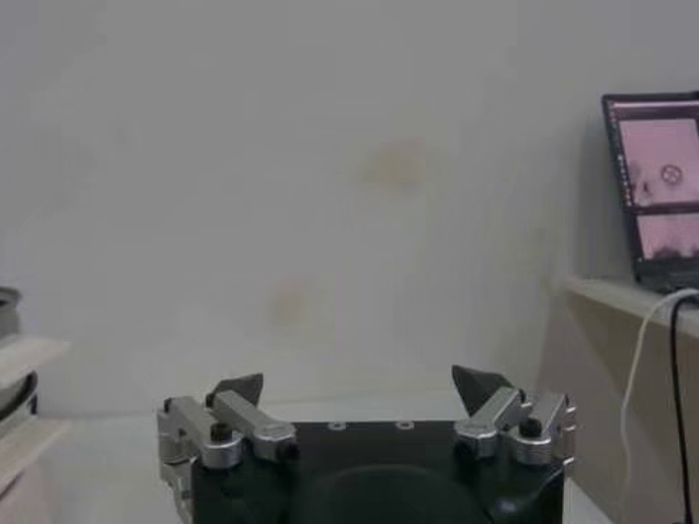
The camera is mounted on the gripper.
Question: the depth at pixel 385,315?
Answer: 67.2 cm

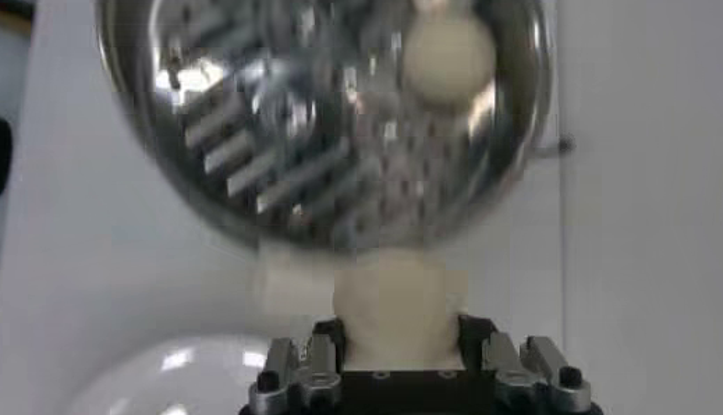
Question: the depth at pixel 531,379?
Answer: 15.2 cm

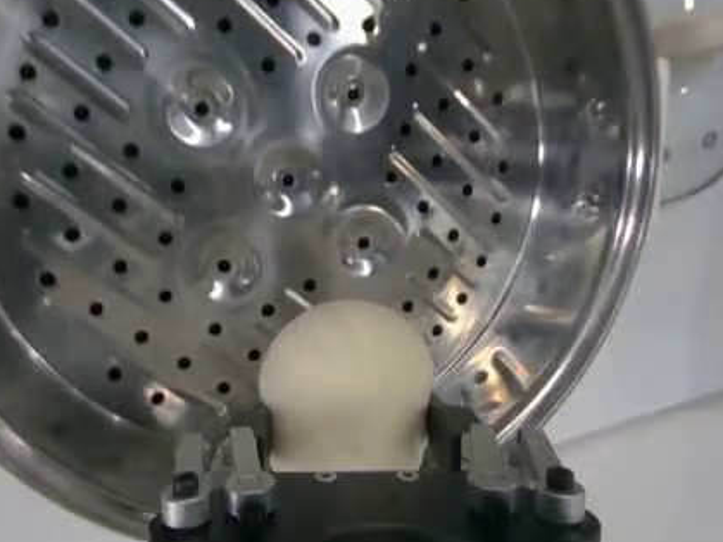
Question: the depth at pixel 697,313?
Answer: 60.5 cm

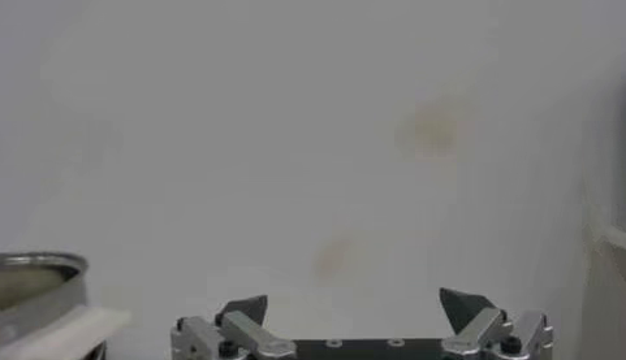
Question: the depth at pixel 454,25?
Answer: 59.9 cm

